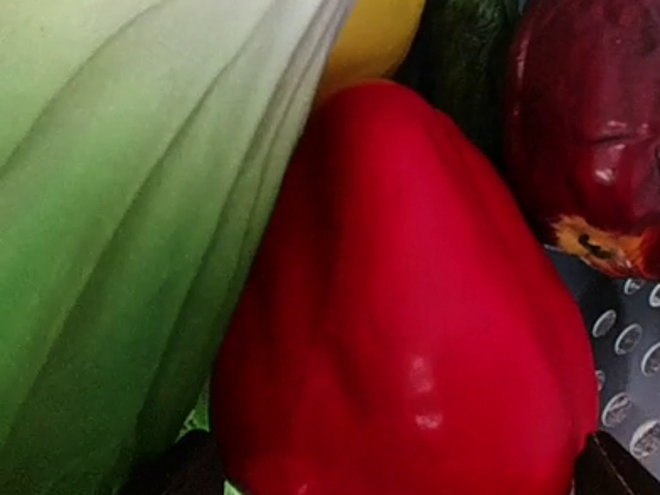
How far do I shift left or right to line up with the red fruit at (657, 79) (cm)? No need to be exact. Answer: right by 5
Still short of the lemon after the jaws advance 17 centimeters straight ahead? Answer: no
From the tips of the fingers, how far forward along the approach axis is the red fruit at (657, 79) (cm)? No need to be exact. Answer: 3
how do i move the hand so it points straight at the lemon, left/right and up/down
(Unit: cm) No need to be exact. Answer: left by 0; up by 6
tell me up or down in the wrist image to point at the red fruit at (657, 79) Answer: up
